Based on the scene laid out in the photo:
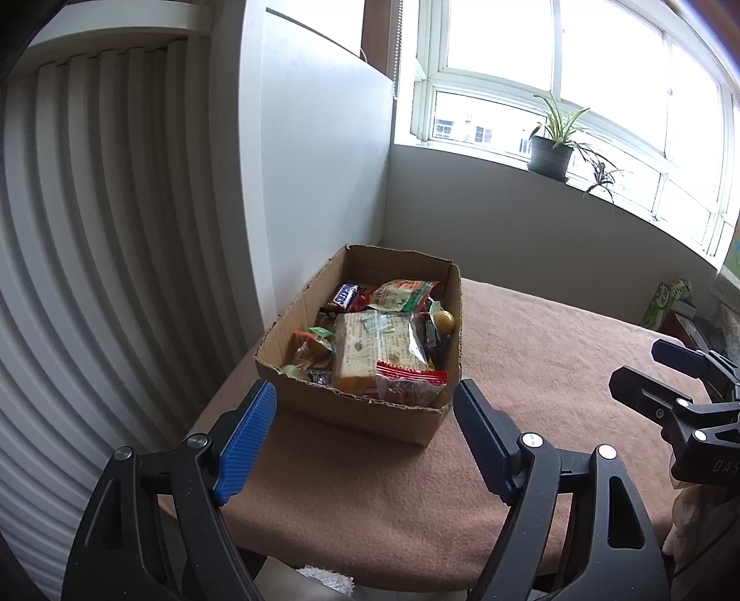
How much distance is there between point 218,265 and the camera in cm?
30.0

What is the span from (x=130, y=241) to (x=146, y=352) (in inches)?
5.77

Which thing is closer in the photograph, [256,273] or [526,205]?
[256,273]

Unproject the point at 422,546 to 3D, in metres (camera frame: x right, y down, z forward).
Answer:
(0.042, 0.174, 0.150)

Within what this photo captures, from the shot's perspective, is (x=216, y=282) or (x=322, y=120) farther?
(x=322, y=120)

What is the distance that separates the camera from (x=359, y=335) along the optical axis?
284 millimetres

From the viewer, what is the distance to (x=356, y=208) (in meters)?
0.604

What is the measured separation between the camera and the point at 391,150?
0.752m

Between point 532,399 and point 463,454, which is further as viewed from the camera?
point 532,399

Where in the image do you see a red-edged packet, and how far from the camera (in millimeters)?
[410, 382], 201 millimeters

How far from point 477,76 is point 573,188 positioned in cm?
90.9

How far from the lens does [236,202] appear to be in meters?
0.243

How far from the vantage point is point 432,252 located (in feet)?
2.911

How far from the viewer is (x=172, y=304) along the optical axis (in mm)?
323

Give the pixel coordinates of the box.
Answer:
(361, 407)

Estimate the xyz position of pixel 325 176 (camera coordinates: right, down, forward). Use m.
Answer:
(-0.062, -0.208, 0.419)

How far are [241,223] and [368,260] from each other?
206 millimetres

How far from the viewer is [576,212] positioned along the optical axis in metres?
0.662

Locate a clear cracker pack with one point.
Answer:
(377, 345)
